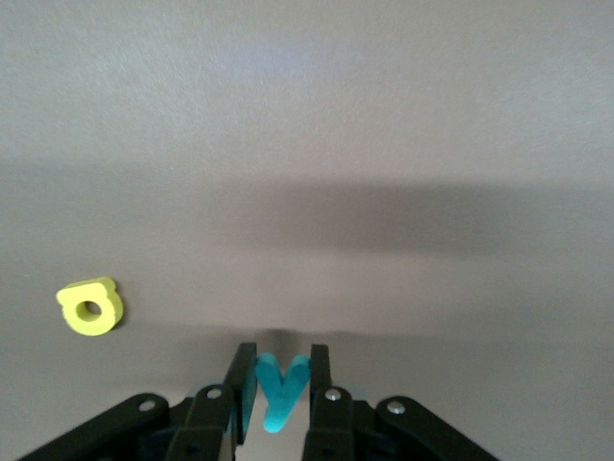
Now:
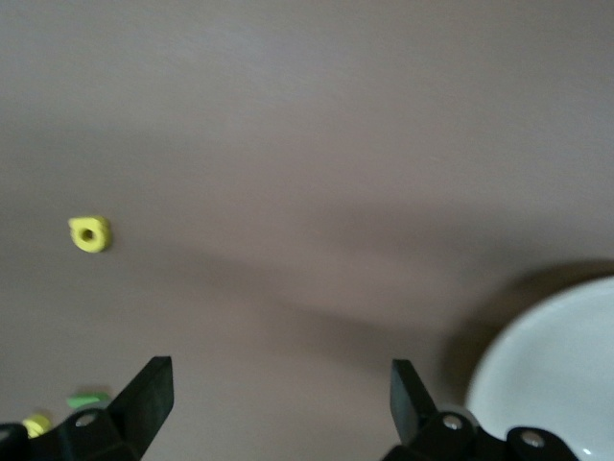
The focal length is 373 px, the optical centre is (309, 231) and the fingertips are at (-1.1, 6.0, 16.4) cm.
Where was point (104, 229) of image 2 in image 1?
[113, 296]
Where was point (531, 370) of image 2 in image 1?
out of view
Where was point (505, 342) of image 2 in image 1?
out of view
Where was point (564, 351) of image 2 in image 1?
out of view
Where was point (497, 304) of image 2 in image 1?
out of view
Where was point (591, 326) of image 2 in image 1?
out of view
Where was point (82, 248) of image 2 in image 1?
[83, 331]
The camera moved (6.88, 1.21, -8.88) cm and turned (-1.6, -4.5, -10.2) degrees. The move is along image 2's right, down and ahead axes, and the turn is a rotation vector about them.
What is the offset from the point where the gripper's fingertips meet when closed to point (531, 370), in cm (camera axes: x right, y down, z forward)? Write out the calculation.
In image 1: out of view, so can't triangulate
Depth ≈ 24.5 cm
Right of the camera ≈ 14.8 cm
Down from the camera ≈ 9.2 cm
From the fingertips = (right, down, depth) − fingertips = (14.8, 9.2, 24.5) − (-1.1, 6.0, 16.4) = (15.9, 3.2, 8.1) cm
Between the fingers? no
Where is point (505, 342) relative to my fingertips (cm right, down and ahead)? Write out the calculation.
In image 1: out of view, so can't triangulate
Depth ≈ 22.6 cm
Right of the camera = (x − centre x) × depth / focal length = (505 − 309) × 22.6 / 373 = 11.9 cm
Down from the camera = (y − centre y) × depth / focal length = (342 − 231) × 22.6 / 373 = 6.7 cm
From the fingertips = (right, down, depth) − fingertips = (11.9, 6.7, 22.6) − (-1.1, 6.0, 16.4) = (13.0, 0.7, 6.2) cm
Between the fingers? no
